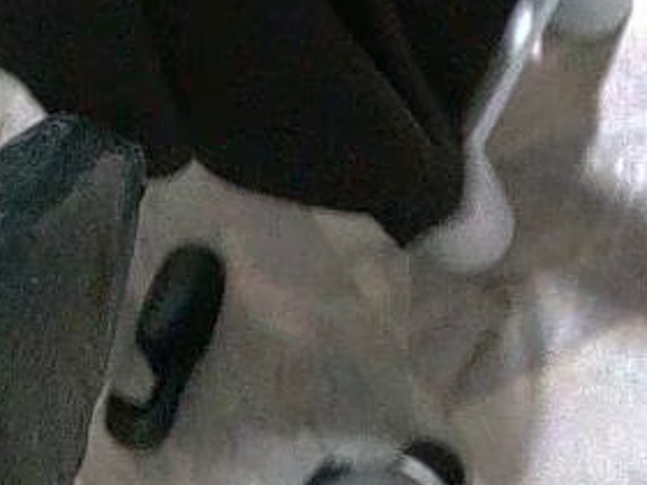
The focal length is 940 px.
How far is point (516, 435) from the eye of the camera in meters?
0.736

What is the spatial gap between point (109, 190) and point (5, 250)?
2.1 cm

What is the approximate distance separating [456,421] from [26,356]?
69.8 cm

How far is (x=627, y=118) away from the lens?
29.68 inches

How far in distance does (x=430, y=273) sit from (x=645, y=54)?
25.7 cm

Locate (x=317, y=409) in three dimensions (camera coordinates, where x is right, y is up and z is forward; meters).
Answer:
(-0.005, -0.134, 0.775)

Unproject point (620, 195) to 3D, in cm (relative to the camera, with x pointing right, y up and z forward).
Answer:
(23.9, 3.7, 74.5)

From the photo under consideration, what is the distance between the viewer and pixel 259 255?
0.809 m

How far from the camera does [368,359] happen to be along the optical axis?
77.2 centimetres

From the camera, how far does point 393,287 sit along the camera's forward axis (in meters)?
0.777

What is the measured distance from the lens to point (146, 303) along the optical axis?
79.1cm

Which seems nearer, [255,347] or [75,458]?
[75,458]

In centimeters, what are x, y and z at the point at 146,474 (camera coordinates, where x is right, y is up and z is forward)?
(-14.5, -18.9, 80.1)

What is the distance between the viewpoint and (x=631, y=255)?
2.413 feet

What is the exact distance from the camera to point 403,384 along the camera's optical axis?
762 mm

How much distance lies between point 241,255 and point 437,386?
7.87 inches

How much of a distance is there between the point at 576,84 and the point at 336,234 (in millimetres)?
239

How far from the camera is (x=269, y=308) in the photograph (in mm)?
799

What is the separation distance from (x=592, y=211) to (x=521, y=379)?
0.146m
